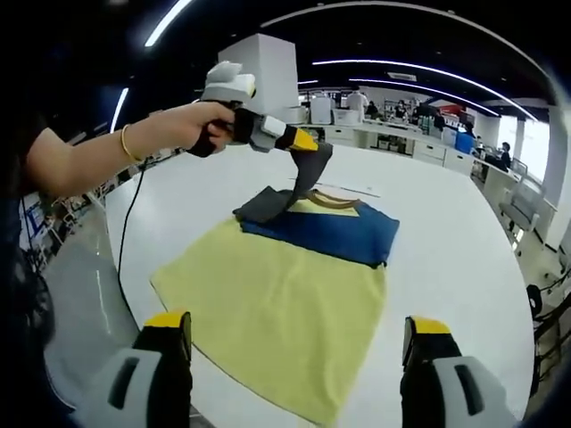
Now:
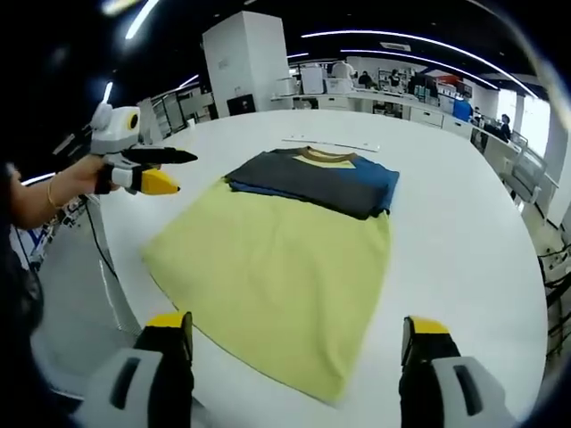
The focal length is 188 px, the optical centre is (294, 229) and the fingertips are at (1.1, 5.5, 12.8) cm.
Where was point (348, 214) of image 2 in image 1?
[350, 263]
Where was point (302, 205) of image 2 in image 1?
[307, 253]
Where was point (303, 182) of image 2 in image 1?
[310, 229]
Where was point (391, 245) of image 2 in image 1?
[387, 295]
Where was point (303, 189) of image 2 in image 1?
[310, 237]
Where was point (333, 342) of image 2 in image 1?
[329, 376]
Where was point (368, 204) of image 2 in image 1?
[368, 256]
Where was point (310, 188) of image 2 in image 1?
[316, 236]
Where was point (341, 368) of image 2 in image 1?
[336, 398]
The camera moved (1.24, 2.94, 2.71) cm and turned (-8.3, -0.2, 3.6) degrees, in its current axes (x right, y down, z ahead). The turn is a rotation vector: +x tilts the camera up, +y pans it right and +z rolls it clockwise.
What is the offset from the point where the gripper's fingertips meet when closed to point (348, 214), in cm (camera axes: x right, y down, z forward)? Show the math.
In image 1: (350, 263)
Lens distortion: too large to triangulate
Depth ~ 25.4 cm
Right of the camera ~ 7.5 cm
Down from the camera ~ -2.1 cm
From the fingertips = (right, down, depth) - fingertips = (7.5, -2.1, 25.4) - (1.1, 5.5, 12.8) = (6.4, -7.6, 12.6) cm
Would closing now pinch that exact spot? no
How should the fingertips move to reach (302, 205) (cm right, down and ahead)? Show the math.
In image 1: (307, 253)
Lens distortion: small
With the camera's turn undone = (307, 253) rotated by (8.3, 0.2, -3.6) degrees = (308, 225)
Disparity in y = 225 - 205 = 20 px
Pixels from centre = 225 - 229 = -4 px
Depth = (focal length * move down - pixels from centre * move ahead) / disparity = (188 * 2.94 - (-4) * 2.71) / 20 = (552.72 - (-10.84)) / 20 = 563.56 / 20 = 28.2 cm
Right of the camera = (x - centre x) * depth / focal length = (302 - 294) * 28.2 / 188 = 1.2 cm
Down from the camera = (y - centre y) * depth / focal length = (205 - 229) * 28.2 / 188 = -3.6 cm
From the fingertips = (right, down, depth) - fingertips = (1.2, -3.6, 28.2) - (1.1, 5.5, 12.8) = (0.1, -9.1, 15.4) cm
Would closing now pinch that exact spot? no
